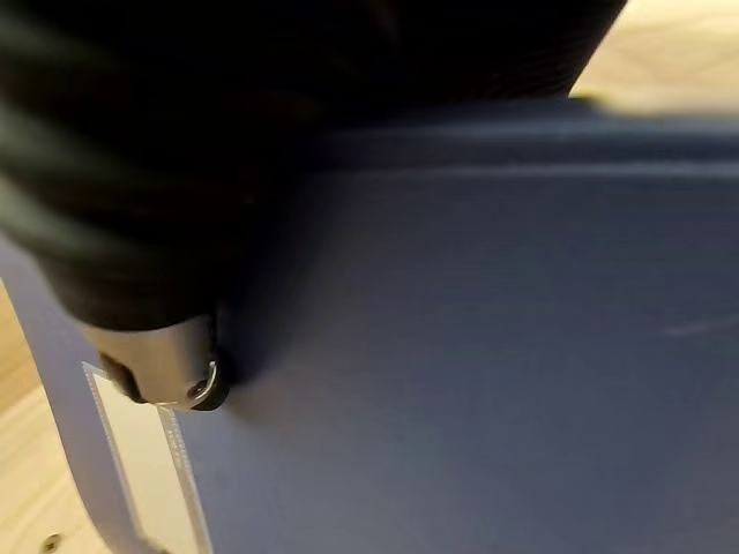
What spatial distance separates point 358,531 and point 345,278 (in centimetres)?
6.9

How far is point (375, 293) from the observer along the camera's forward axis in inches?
2.87

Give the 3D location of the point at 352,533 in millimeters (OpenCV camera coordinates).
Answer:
(0, 64, 98)

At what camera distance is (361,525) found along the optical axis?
0.313 feet

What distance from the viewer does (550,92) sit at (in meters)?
0.075

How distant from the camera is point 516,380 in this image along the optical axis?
0.219ft

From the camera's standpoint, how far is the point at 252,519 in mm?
113

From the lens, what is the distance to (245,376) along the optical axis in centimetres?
9.4

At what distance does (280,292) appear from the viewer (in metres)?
0.082

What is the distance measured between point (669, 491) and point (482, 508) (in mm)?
33

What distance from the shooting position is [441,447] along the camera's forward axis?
7.7cm

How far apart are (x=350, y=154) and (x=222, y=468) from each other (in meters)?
0.097

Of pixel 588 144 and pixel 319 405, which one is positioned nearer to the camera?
pixel 588 144

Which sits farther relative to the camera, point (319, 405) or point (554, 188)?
point (319, 405)

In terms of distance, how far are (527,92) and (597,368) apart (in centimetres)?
5.4

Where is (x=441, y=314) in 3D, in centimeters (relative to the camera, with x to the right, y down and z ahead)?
(1.7, 0.4, 6.9)

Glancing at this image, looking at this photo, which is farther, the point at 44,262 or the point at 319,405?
the point at 319,405
